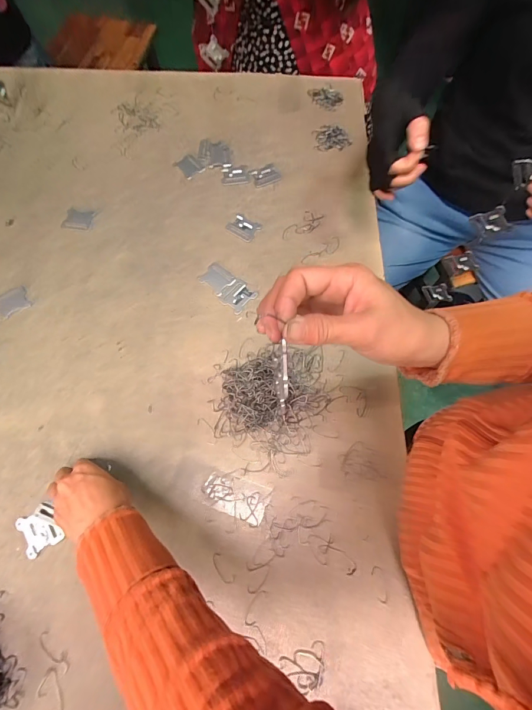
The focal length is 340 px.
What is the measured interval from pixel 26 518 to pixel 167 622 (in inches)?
12.01

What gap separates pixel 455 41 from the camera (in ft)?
1.863

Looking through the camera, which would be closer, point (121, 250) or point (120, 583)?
point (120, 583)

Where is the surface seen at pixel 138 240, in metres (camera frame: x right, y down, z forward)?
(-0.216, -0.194, 0.571)

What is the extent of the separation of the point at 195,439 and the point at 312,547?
0.652 feet

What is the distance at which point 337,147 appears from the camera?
661mm

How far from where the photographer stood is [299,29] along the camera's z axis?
2.412 ft

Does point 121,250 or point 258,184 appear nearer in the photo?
point 121,250

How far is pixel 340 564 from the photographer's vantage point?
40.7 centimetres

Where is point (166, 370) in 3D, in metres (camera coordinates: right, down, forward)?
(-0.146, 0.022, 0.491)

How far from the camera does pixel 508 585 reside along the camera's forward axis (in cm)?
17.3

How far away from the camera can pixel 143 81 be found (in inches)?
27.35

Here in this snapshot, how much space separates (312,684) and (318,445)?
25.2 cm

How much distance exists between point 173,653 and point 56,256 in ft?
1.860

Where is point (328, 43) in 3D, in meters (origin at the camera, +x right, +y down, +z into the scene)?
(0.143, -0.706, 0.765)

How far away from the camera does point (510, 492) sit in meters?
0.201

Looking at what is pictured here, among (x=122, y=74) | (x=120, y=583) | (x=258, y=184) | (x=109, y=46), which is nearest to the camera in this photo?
(x=120, y=583)

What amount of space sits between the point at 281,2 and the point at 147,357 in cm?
78.1

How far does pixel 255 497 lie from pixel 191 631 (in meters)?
0.215

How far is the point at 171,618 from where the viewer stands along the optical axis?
0.750 ft

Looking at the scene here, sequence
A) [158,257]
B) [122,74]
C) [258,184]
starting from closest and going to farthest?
[158,257] < [258,184] < [122,74]

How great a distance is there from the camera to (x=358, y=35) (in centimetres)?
78.6

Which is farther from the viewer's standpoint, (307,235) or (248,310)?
(307,235)
